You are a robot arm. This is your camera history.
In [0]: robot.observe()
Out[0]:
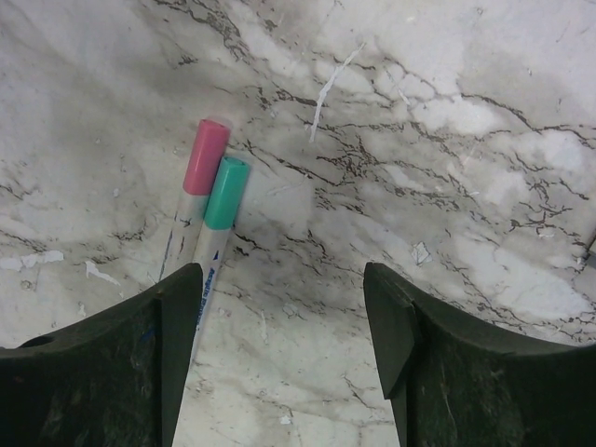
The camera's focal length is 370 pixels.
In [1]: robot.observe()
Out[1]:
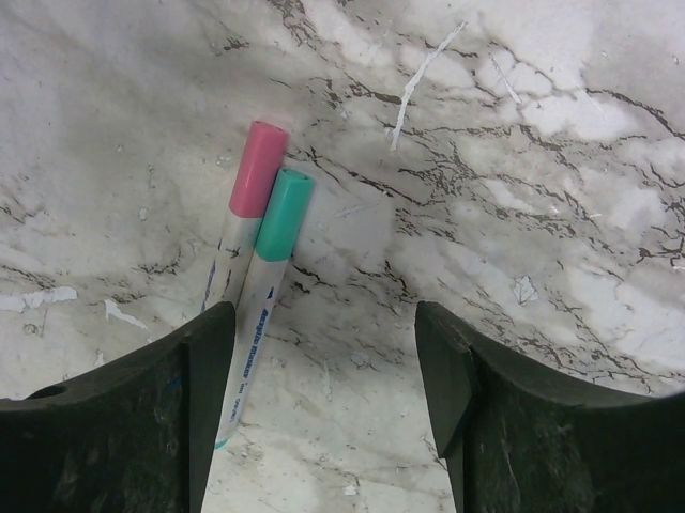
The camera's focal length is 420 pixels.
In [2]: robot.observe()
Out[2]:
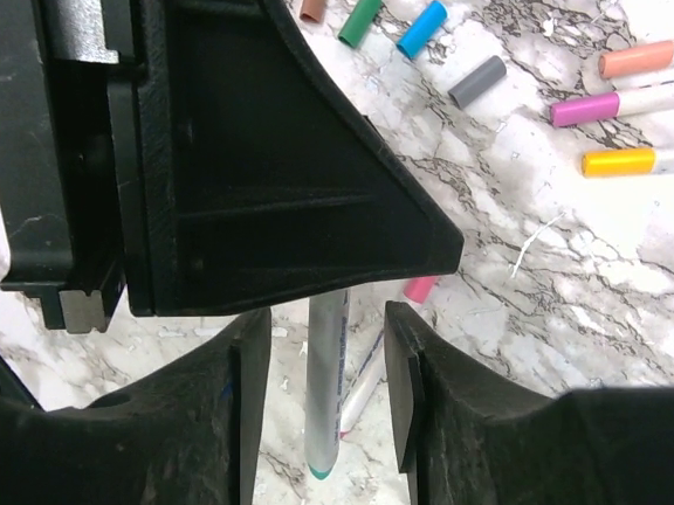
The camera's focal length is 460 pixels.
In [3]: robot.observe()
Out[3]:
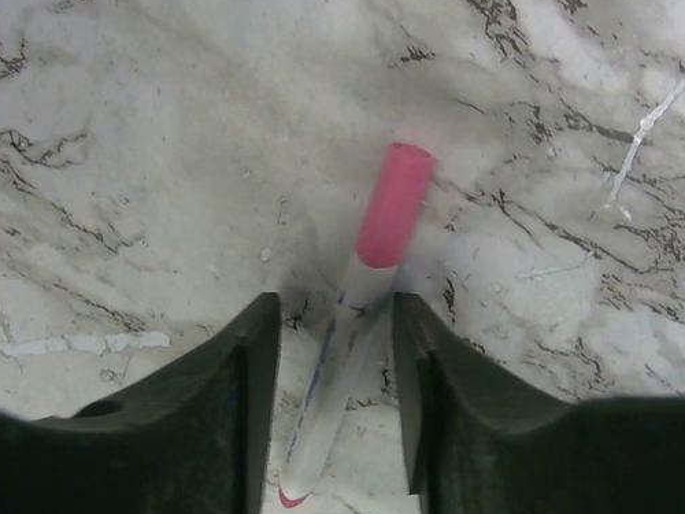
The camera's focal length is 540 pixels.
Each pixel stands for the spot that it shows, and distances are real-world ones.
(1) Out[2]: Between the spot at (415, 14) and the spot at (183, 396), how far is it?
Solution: 25.1 centimeters
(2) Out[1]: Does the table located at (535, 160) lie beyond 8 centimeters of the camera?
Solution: Yes
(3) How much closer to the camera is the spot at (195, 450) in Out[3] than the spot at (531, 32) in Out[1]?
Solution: 5.5 centimeters
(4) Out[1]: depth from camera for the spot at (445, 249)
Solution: 15.2 centimeters
